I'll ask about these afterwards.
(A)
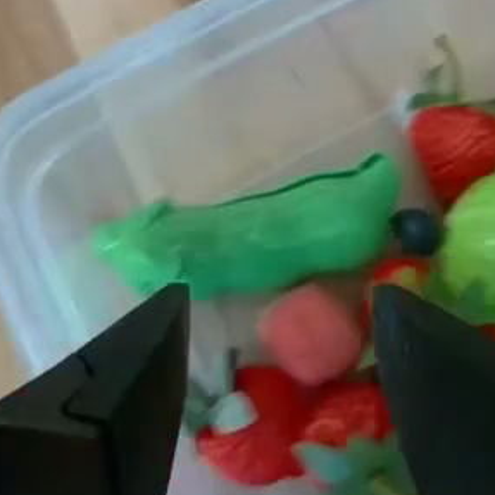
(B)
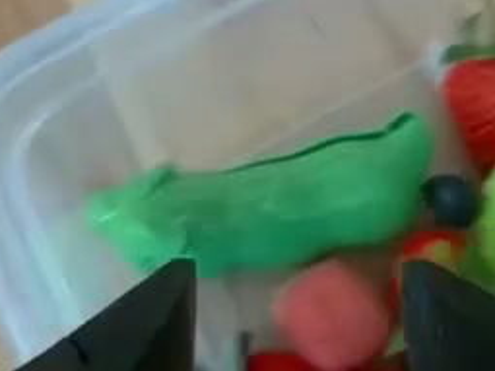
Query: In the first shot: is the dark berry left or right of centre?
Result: Right
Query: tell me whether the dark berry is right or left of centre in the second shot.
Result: Right
